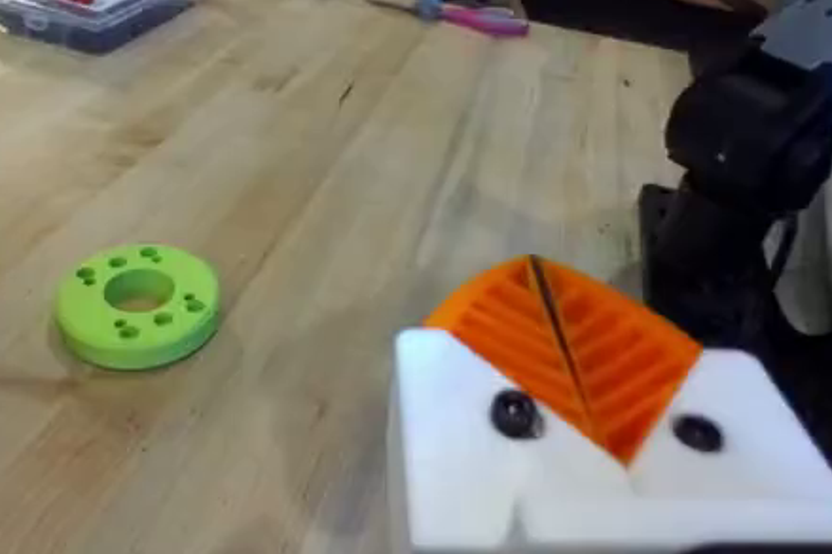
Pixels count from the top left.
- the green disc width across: 8.5 centimeters.
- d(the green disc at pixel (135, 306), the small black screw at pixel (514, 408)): 32.1 centimeters.
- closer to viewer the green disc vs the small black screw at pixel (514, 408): The small black screw.
